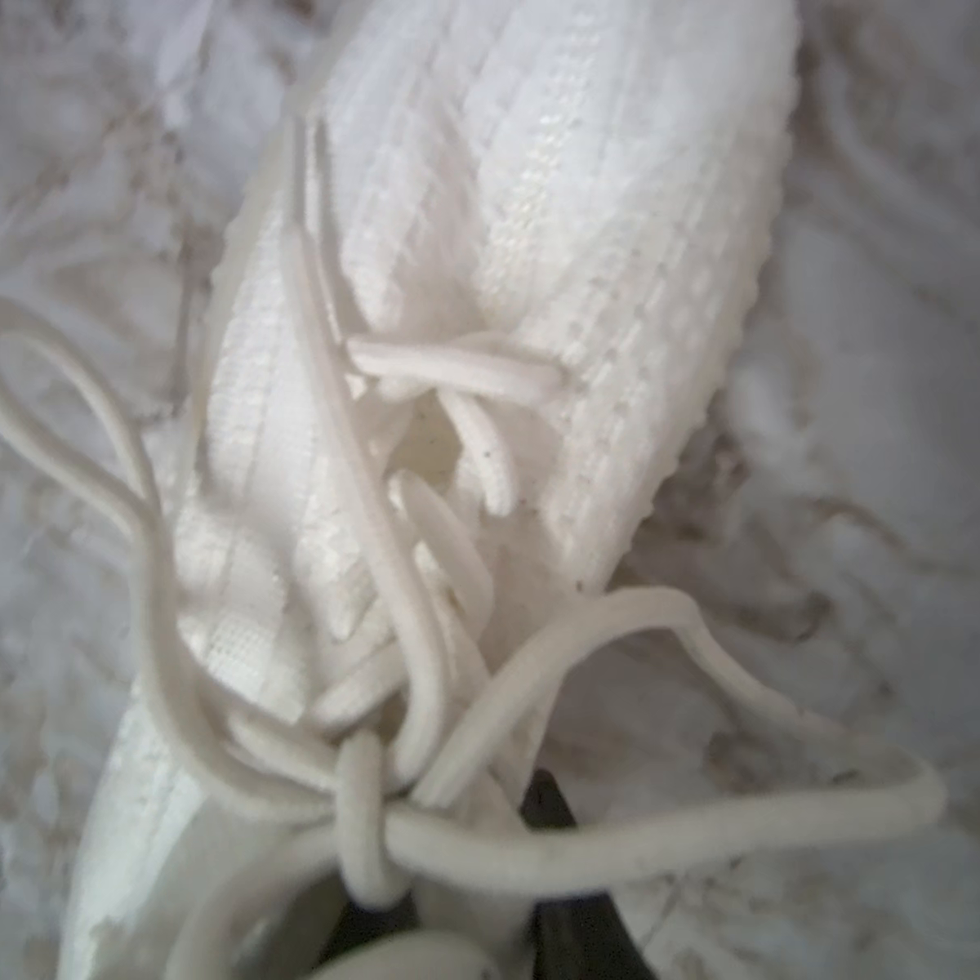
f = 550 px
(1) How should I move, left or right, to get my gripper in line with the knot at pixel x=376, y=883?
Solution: left
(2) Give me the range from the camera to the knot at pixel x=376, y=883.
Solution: 5.4 cm
